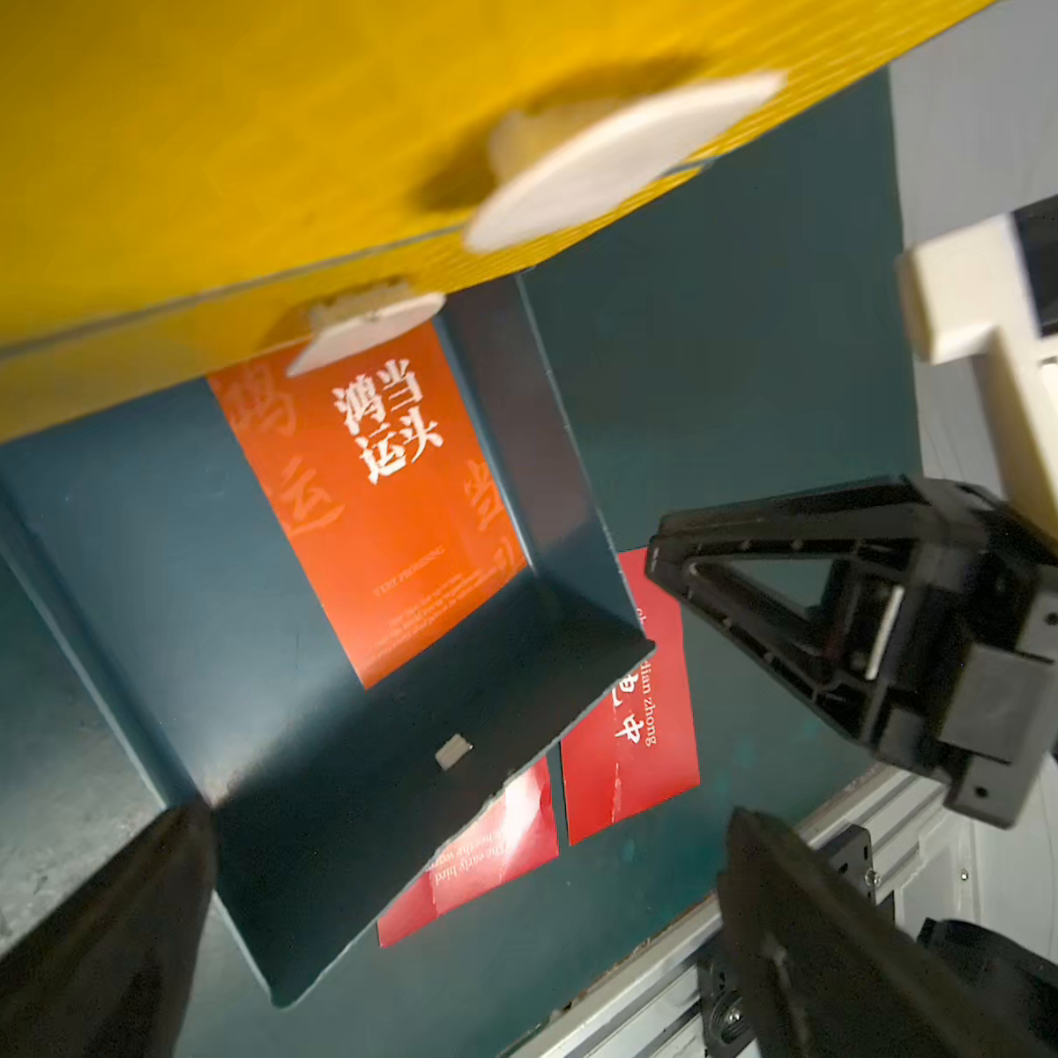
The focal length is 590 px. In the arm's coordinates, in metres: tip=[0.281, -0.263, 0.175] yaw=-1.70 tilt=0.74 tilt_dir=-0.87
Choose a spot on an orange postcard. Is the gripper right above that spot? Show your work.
Orange postcard: pixel (383, 512)
Spot straight below the gripper: (255, 670)
Offset right in the image: about 0.052 m
Offset up in the image: about 0.059 m
Image right, in the arm's axes = (cos(yaw), sin(yaw)) = (cos(-1.70), sin(-1.70)) = (-0.129, -0.992)
Image up, in the arm's axes = (-sin(yaw), cos(yaw)) = (0.992, -0.129)
Move = offset right * image right + offset up * image up = 0.052 * (-0.129, -0.992) + 0.059 * (0.992, -0.129) = (0.052, -0.059) m
New position = tip + move = (0.281, -0.263) + (0.052, -0.059) = (0.333, -0.322) m
Length of the move = sqrt(0.052^2 + (-0.059)^2) = 0.079 m
Lined up (within 0.02 m)? 0.079 >= 0.02, so no
